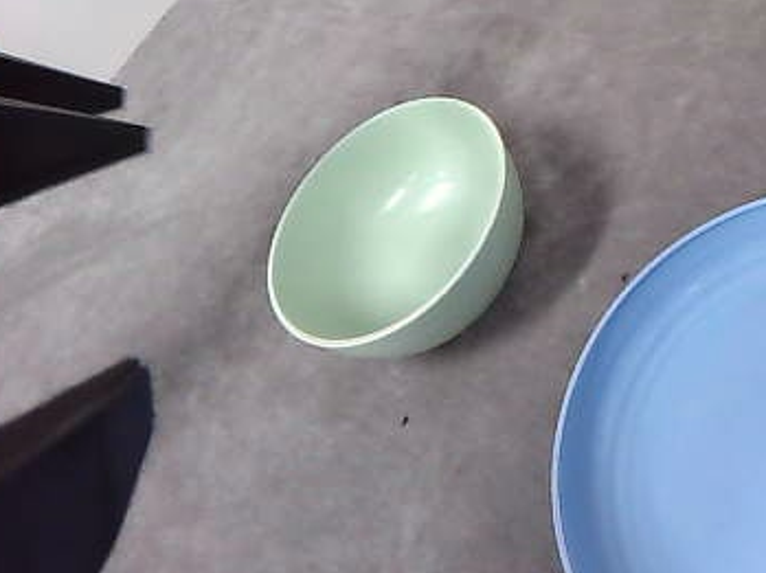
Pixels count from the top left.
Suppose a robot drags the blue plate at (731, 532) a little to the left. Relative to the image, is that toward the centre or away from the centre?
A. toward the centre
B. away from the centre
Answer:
A
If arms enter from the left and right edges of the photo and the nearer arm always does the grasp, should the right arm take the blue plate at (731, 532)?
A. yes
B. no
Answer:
A
